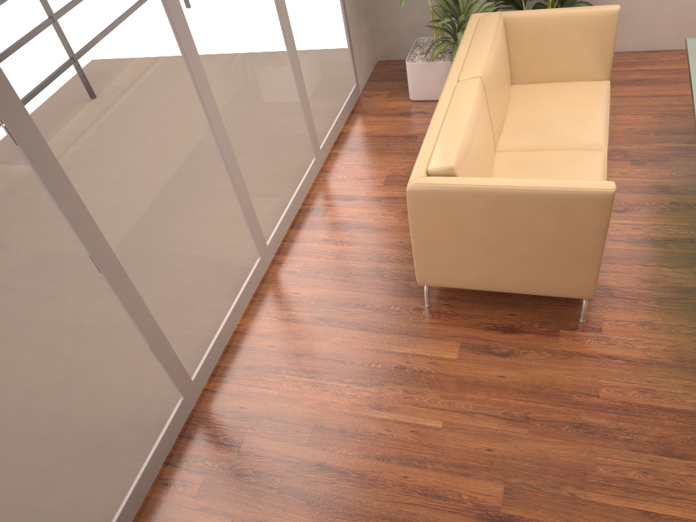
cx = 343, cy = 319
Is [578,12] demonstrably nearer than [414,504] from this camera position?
No

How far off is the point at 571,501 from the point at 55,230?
2.20 meters

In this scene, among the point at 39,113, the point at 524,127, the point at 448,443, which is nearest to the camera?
the point at 39,113

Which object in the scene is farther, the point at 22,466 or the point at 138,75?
the point at 138,75

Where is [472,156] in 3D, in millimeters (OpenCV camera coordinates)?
(607, -764, 2818)

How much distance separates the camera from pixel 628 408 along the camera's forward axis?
2.62 meters

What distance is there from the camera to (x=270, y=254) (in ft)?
12.1

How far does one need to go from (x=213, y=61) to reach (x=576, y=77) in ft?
7.37

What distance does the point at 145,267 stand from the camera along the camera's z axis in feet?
8.47

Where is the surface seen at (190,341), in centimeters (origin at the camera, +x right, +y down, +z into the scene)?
(-76, 11, 297)

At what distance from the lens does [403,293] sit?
3335 mm

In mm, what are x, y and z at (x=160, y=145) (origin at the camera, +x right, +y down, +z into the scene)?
(-793, -749, 2592)

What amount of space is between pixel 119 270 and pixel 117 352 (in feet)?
1.11

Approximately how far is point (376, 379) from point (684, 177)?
2266mm

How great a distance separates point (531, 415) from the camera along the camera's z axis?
2.68m

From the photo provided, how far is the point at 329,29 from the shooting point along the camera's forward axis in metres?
4.21

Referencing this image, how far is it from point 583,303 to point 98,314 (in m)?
2.19

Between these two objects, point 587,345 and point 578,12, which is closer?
point 587,345

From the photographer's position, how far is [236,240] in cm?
328

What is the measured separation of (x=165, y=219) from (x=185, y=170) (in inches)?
10.9

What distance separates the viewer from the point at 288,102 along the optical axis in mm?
3714

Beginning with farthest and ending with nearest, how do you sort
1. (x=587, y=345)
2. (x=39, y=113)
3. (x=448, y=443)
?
(x=587, y=345) → (x=448, y=443) → (x=39, y=113)

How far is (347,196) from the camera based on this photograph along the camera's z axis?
4037 millimetres
